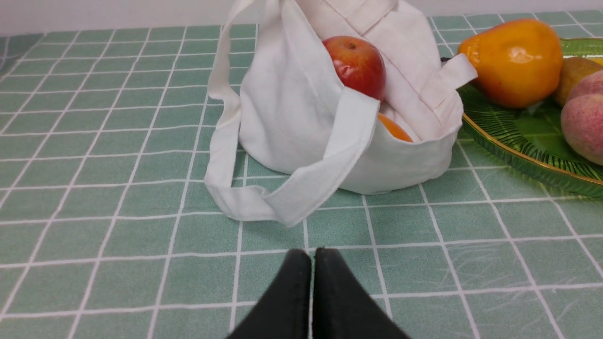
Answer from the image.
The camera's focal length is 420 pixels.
Operator: Compared with the surface at (200, 185), is the surface at (353, 103) farther from the camera? Write 1 for yes and 0 for no.
Robot: 0
Operator: How far back from the lens is the surface at (564, 283)? (Unit: millimetres)
Robot: 269
Operator: Taking depth into account, what's the distance between the surface at (353, 103) and the surface at (172, 191)? (Unit: millimetres)
Robot: 168
